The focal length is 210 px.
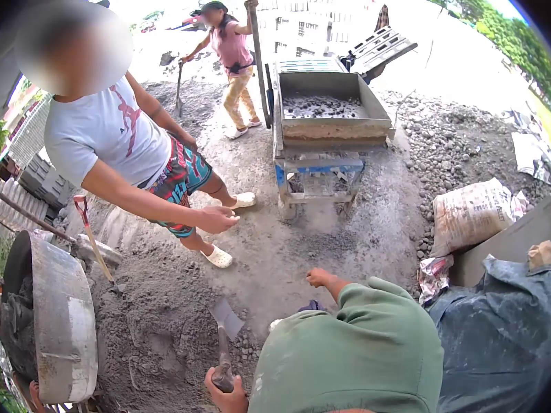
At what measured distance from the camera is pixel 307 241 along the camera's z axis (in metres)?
1.495

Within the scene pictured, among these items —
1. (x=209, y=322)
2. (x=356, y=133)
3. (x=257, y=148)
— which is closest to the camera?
(x=356, y=133)

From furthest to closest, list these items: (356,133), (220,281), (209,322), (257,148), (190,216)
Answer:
(257,148), (220,281), (209,322), (356,133), (190,216)

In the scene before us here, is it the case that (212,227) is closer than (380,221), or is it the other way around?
(212,227)

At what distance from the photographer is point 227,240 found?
5.074 feet

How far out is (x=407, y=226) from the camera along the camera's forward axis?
4.737 feet

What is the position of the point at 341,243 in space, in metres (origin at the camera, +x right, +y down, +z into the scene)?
(0.474, 0.260, 1.462)

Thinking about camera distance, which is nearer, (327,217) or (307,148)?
(307,148)

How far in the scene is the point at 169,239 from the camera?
5.354 feet

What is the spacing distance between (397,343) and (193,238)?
3.752 feet

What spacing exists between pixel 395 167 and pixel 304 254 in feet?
3.827

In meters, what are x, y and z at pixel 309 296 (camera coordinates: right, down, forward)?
(0.236, 0.605, 1.332)

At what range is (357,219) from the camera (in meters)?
1.522

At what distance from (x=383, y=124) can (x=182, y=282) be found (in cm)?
153.2

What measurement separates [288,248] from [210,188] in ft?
2.246

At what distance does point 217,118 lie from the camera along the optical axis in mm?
2344

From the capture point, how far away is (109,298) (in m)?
1.039

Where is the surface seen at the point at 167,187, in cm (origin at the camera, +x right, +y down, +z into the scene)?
(-41.0, -7.9, 73.4)

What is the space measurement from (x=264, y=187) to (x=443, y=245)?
1.503m

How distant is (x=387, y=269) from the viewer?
132.5 centimetres

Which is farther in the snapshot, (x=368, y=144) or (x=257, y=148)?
(x=257, y=148)

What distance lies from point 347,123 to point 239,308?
4.166ft

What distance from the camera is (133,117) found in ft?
1.829
